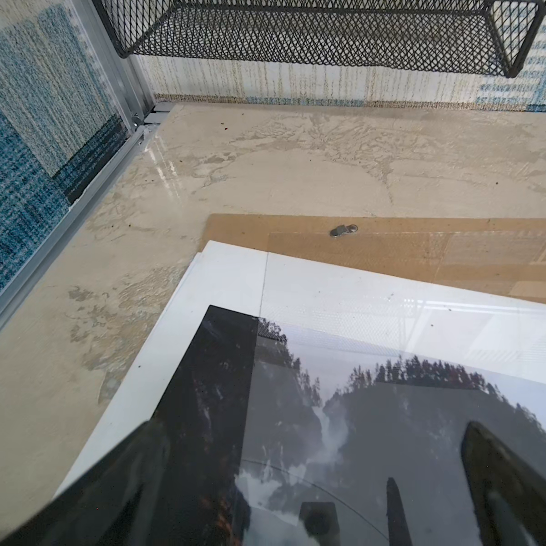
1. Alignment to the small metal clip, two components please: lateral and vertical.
2.7 cm right, 0.2 cm up
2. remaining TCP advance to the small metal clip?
16.4 cm
